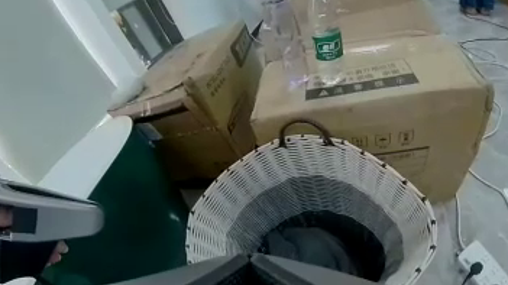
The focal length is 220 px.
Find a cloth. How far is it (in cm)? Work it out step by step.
Position in the image: (314, 246)
Edge pixels: (267, 234), (349, 254)
Apparent size = sqrt((349 - 267)^2 + (254 - 234)^2) = 84 px
True size ≈ 23.3 cm
Depth = focal length * true size / apparent size = 220 * 23.3 / 84 = 61.0 cm
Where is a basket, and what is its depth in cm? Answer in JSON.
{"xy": [320, 181], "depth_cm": 54.8}
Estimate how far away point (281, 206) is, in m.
0.622
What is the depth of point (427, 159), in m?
0.450
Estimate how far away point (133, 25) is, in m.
1.499
